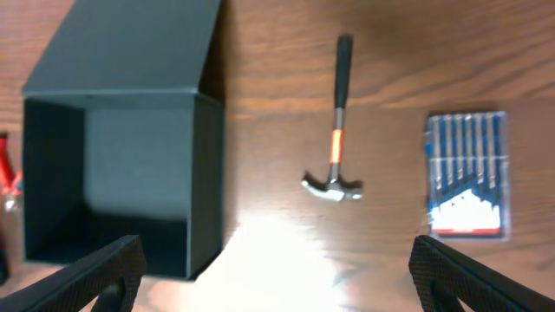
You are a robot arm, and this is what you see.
Operator: Compute the distance between the fingertips and the blue drill-bit case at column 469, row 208. Answer in cm.
Robot: 28.5 cm.
Operator: How deep is the hammer relative to the fingertips, in the gripper's pointing direction in cm?
Robot: 20.1 cm.
Operator: Based on this wrist cam shot, is the hammer left of where the TCP is now? True or false?
Robot: False.
